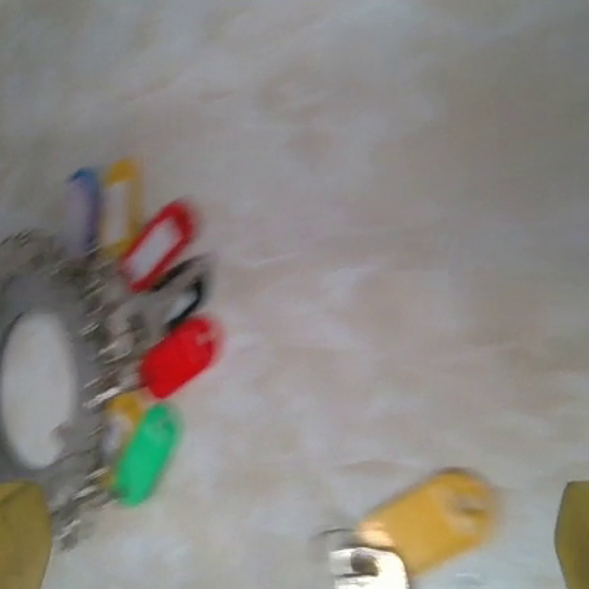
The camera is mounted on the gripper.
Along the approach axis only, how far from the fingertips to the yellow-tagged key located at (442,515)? Roughly 2.5 inches.
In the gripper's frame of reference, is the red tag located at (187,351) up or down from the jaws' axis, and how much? Down: 2.5 inches.
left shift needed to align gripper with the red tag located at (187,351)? Yep.
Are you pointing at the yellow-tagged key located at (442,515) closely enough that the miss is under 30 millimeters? Nope.
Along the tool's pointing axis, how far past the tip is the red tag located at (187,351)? Roughly 5.8 inches.
